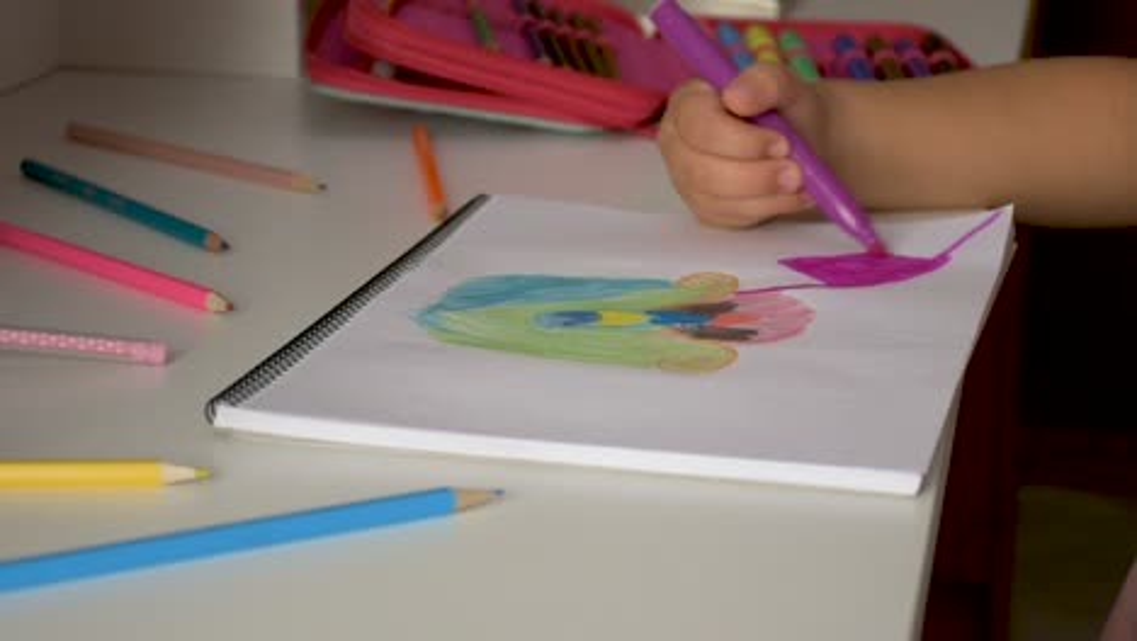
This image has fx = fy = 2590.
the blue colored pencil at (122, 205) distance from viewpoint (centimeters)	131.9
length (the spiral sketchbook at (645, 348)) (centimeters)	33.1
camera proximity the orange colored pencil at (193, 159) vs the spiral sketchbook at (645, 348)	spiral sketchbook
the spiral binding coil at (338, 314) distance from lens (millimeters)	1143
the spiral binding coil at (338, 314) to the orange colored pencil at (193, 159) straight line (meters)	0.313
